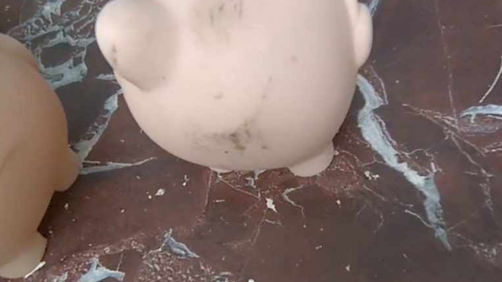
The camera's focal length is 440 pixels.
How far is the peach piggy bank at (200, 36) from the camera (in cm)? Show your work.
Real size ≈ 10.2 cm
Edge pixels: (112, 0), (351, 97)
Apparent size = √((351 − 112)² + (97 − 0)²) = 258 px
Depth = focal length × real size / apparent size = 440 × 10.2 / 258 = 17.4 cm
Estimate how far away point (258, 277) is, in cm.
22.6
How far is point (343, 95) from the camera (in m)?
0.196
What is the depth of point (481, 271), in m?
0.213
